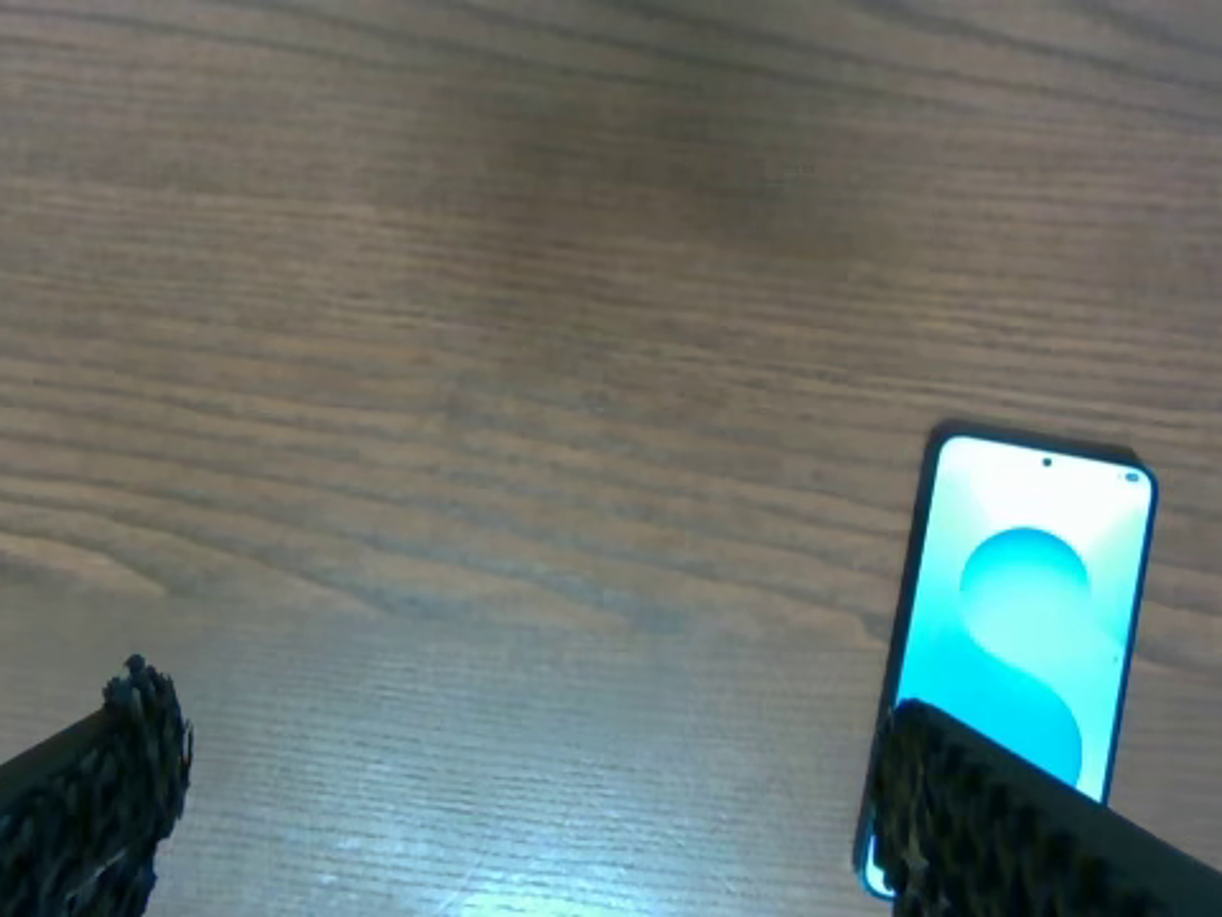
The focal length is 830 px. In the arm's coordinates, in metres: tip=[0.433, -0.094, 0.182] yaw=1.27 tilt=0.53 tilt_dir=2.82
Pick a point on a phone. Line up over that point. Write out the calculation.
Phone: pixel (1034, 518)
Going straight down, the gripper lands at: (518, 597)
Offset right in the picture ≈ 0.173 m
Offset up in the picture ≈ 0.027 m
Picture right, in the arm's axes = (cos(yaw), sin(yaw)) = (cos(1.27), sin(1.27)) = (0.296, 0.955)
Picture up, in the arm's axes = (-sin(yaw), cos(yaw)) = (-0.955, 0.296)
Move = offset right * picture right + offset up * picture up = 0.173 * (0.296, 0.955) + 0.027 * (-0.955, 0.296) = (0.025, 0.173) m
Goal = tip + move = (0.433, -0.094) + (0.025, 0.173) = (0.458, 0.079) m
Distance to move = sqrt(0.025^2 + 0.173^2) = 0.175 m
Lined up before the move (within 0.02 m)? 0.175 >= 0.02, so no
